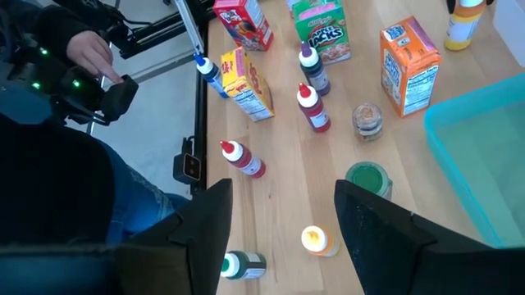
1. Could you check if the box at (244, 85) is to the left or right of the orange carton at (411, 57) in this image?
left
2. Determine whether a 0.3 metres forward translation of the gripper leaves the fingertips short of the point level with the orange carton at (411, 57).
no
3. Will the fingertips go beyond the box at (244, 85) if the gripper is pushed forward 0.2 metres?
no
